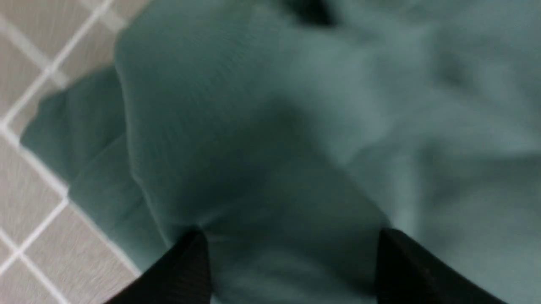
<question>Say the depth of point column 345, row 230. Reply in plain English.</question>
<answer>Somewhere near 137 millimeters.</answer>
<question>please estimate depth for point column 351, row 138
Reply in plain English.</question>
<answer>I'd say 137 millimeters.</answer>
<question>Give the depth of point column 353, row 22 relative to the camera. Reply in plain English.</question>
<answer>It's about 138 millimeters away.</answer>
<question>what's the real distance point column 480, row 132 to point column 353, row 22
Reply in plain English.</question>
<answer>My estimate is 61 millimeters.</answer>
<question>What's the camera's distance to point column 463, row 106? Reply in plain English.</question>
<answer>Roughly 140 millimeters.</answer>
<question>What's the distance from my viewpoint to point column 480, row 132? Reply in plain English.</question>
<answer>Close to 139 millimeters.</answer>
<question>From the camera, how far is point column 467, row 163? Reply in plain English.</question>
<answer>The depth is 140 millimeters.</answer>
<question>Tell me how far into the scene point column 182, row 84 sits, measured from the camera. Reply in plain English.</question>
<answer>I'd estimate 141 millimeters.</answer>
